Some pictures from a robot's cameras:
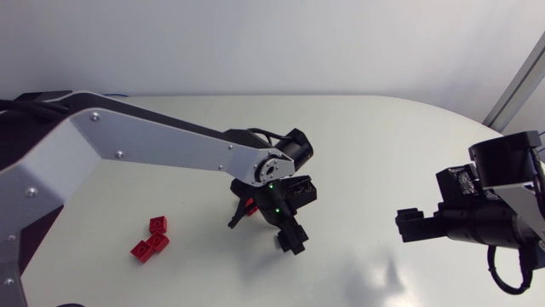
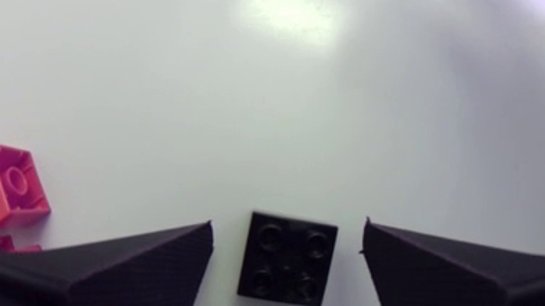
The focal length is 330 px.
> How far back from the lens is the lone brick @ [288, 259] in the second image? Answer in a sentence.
Seen from the camera, the lone brick @ [288, 259] in the second image lies at a depth of 109 mm.
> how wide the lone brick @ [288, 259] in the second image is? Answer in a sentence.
The span of the lone brick @ [288, 259] in the second image from edge to edge is 30 mm.
